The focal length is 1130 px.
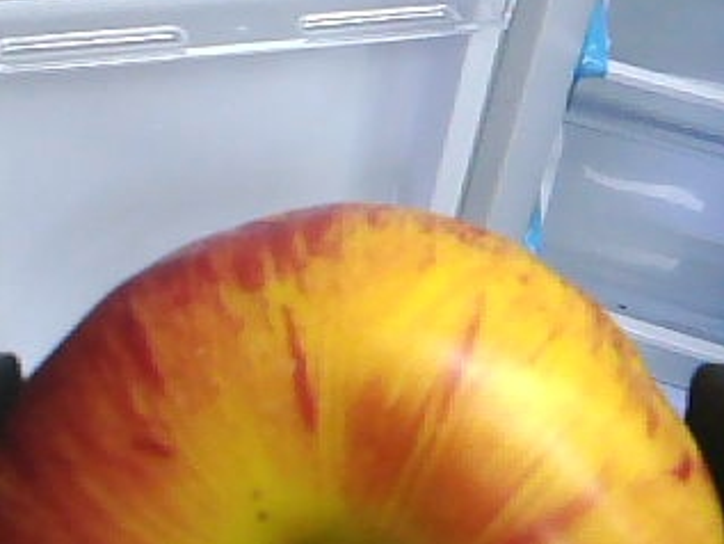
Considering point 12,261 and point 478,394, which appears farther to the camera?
point 12,261

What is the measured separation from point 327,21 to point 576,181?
864 mm

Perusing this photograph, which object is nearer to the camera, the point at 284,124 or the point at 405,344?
the point at 405,344

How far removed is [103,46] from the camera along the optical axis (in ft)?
1.606

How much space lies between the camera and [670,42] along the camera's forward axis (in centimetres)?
120.0

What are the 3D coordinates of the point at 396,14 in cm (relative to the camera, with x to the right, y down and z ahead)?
(1.7, -12.6, 54.4)

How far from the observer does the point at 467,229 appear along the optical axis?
0.105 m

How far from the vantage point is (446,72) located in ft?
2.077

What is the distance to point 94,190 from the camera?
2.034 feet

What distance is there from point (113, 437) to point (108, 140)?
1.731ft

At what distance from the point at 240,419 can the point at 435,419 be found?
15mm

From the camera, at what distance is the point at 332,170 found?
68.4 centimetres

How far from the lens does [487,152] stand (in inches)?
28.26

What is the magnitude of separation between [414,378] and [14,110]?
1.677 feet

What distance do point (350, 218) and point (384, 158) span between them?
0.583 meters

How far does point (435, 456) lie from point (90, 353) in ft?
0.101

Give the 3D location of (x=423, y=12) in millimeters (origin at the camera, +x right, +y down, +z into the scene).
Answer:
(31, -129, 551)

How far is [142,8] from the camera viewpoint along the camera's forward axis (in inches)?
19.97

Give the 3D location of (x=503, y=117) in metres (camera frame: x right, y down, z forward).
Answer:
(0.091, -0.099, 0.717)

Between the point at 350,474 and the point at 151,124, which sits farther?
the point at 151,124

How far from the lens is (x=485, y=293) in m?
0.096
